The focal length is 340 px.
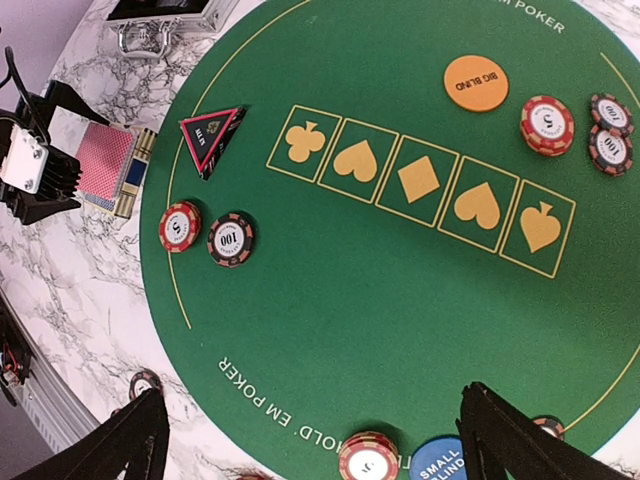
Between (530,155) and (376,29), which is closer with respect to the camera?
(530,155)

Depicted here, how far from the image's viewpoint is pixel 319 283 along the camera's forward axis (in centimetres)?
23.7

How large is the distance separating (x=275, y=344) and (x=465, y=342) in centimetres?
13.2

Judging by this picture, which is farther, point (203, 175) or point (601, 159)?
point (203, 175)

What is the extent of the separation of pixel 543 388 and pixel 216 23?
427mm

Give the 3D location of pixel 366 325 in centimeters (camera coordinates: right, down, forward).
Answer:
(3.7, 5.9, 22.3)

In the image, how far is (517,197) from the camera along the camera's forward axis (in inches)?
7.95

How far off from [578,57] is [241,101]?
0.29 m

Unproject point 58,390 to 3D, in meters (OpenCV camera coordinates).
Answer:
(-0.320, 0.193, 0.325)

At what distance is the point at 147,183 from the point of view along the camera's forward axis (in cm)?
30.4

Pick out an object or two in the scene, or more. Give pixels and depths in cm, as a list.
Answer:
- orange disc (477,82): 21.7 cm
- triangular marker (210,137): 27.3 cm
- blue disc (439,462): 18.8 cm

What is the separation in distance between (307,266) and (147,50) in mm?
325

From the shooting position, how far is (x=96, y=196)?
30.0 cm

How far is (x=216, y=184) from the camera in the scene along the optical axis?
0.28 m

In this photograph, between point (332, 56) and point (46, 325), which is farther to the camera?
point (46, 325)

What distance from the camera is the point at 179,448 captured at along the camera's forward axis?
0.845 feet

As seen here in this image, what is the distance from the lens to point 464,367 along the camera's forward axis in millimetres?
199

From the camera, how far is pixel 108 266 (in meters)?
0.31
